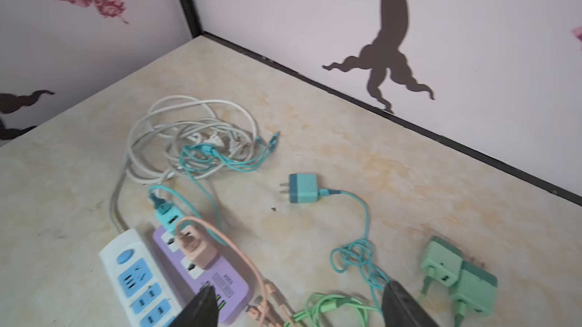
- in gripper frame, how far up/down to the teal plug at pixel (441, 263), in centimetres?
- 16.7 cm down.
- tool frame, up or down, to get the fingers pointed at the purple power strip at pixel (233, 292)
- Down.
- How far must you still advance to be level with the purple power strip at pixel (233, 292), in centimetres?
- 13.7 cm.
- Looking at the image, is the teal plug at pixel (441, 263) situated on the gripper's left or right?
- Right.
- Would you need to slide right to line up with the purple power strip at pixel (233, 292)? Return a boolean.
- False
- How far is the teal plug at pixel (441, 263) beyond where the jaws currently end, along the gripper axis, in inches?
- 6.2 in.
